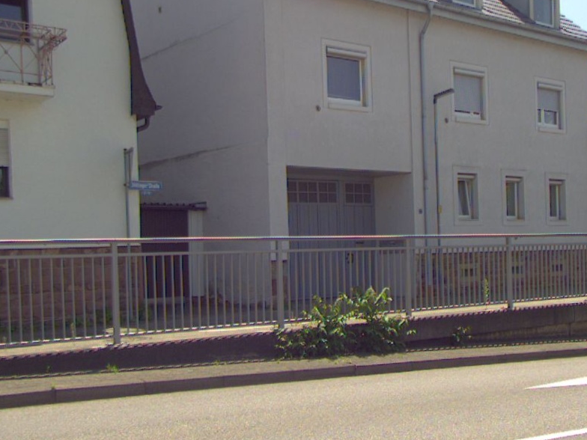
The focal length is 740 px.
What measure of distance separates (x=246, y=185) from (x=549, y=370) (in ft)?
30.8

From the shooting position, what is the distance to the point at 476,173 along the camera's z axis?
867 inches

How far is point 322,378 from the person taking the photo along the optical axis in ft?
29.9

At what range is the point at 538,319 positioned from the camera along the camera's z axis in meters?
13.7

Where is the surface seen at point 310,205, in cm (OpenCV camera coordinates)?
(44, -37, 2015)

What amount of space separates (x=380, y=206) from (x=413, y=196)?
3.81 ft

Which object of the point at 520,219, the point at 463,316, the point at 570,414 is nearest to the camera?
the point at 570,414

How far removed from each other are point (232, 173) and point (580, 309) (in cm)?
850

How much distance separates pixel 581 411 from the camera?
7508 millimetres

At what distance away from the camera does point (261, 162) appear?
17411mm

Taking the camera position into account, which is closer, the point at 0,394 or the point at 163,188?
the point at 0,394

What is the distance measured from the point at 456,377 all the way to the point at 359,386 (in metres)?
1.47

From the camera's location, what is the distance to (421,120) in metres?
20.6

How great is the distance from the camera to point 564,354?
11991 mm

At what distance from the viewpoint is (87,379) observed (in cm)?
785

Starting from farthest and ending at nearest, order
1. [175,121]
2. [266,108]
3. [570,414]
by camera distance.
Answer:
[175,121], [266,108], [570,414]

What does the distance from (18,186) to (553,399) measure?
1023cm

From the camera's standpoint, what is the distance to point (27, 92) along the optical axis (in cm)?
1360

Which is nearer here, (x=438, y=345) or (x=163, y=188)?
(x=438, y=345)

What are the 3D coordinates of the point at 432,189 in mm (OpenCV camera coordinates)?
(3841, -788, 20712)

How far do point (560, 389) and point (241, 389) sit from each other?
376 centimetres

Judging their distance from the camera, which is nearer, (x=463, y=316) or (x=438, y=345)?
(x=438, y=345)

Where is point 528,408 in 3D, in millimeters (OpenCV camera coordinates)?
(2373, 1837, 7437)
